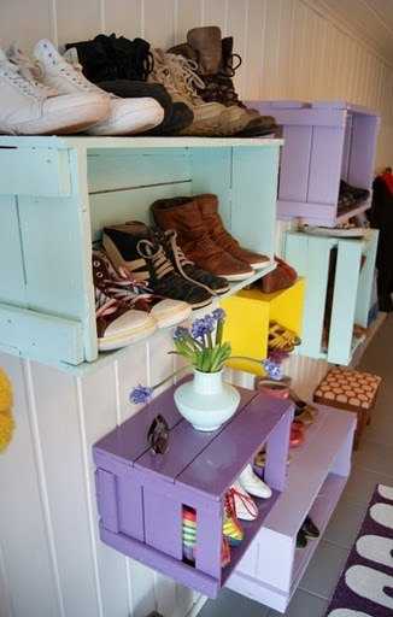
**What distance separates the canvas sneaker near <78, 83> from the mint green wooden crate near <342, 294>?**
1.371 m

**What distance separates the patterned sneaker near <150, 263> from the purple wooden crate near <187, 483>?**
0.440 m

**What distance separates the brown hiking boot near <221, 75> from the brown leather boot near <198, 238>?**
0.342 m

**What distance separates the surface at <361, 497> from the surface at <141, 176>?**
1.534 m

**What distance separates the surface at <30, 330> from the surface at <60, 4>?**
0.591 m

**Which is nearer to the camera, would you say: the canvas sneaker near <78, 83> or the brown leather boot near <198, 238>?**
the canvas sneaker

